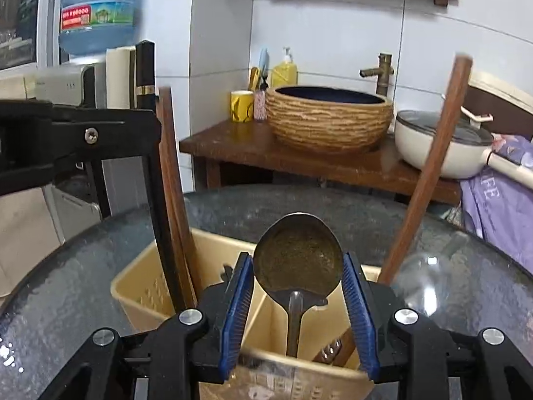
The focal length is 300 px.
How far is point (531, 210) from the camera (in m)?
0.545
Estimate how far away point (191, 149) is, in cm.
83.8
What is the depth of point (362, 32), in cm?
99.1
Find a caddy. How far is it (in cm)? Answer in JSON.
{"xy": [277, 399], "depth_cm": 12.9}
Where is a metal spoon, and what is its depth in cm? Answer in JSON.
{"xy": [299, 260], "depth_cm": 11.7}
